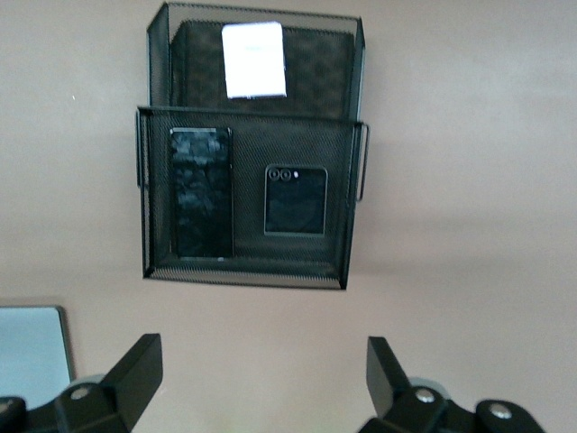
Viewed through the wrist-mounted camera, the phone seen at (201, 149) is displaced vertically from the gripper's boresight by 11.1 centimetres up.
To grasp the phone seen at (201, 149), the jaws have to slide left.
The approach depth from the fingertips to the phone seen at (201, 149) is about 25.8 centimetres.
